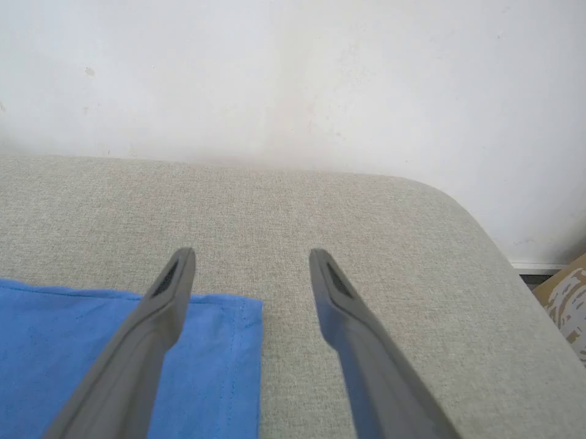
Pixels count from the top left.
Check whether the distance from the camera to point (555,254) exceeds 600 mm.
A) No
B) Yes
B
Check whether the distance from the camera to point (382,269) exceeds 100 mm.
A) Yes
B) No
A
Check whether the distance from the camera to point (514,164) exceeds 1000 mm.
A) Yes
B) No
B
